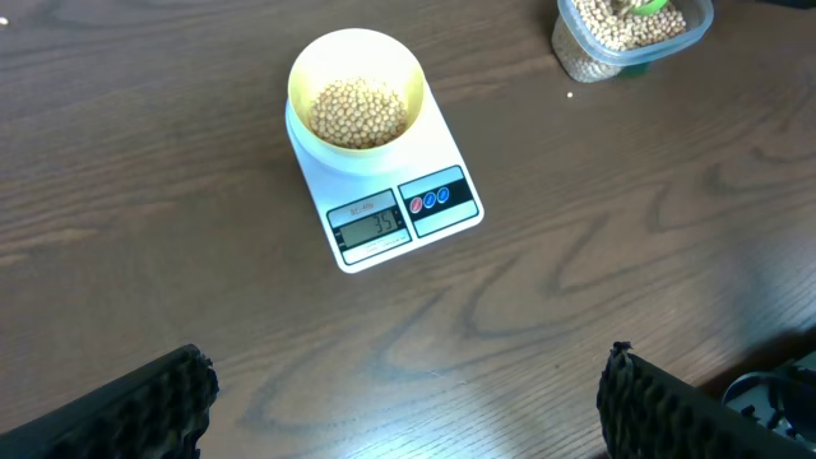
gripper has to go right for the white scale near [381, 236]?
No
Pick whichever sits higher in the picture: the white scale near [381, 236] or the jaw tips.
The white scale near [381, 236]
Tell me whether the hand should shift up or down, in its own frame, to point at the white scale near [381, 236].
Down
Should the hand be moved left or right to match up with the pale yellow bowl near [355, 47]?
Left
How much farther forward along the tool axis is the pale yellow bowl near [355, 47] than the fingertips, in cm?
Approx. 34.1 cm
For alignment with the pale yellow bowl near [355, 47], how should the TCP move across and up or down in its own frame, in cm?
5.2 cm left, then 5.5 cm up
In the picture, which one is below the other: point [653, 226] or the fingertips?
The fingertips
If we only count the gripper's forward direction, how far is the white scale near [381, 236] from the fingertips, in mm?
Approx. 279 mm
